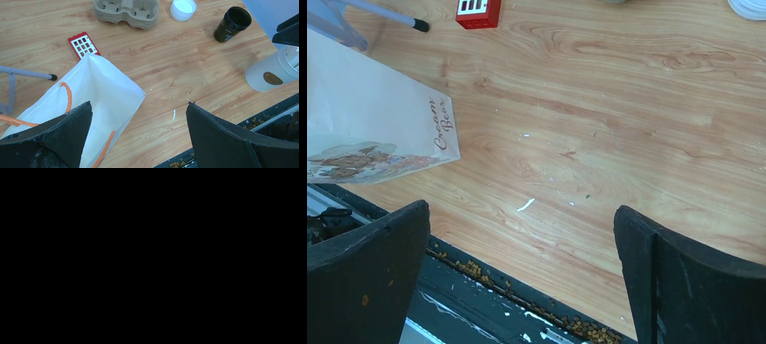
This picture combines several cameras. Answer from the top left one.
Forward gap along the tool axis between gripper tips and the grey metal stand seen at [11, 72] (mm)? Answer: 155 millimeters
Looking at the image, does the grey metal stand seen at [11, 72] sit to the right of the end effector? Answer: no
